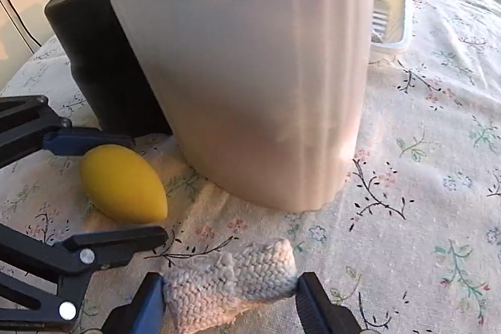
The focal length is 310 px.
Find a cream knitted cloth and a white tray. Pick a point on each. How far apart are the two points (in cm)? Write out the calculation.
Cream knitted cloth: at (229, 289), depth: about 11.2 cm
White tray: at (392, 12), depth: about 25.3 cm
Gap across the image: about 30.3 cm
Depth gap = 25.3 - 11.2 = 14.1 cm
Straight-line distance = sqrt(gap across the image^2 + depth gap^2) = sqrt(30.3^2 + 14.1^2) = 33.4 cm
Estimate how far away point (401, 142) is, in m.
0.171
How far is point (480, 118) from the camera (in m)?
0.168
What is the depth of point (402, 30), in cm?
19.2
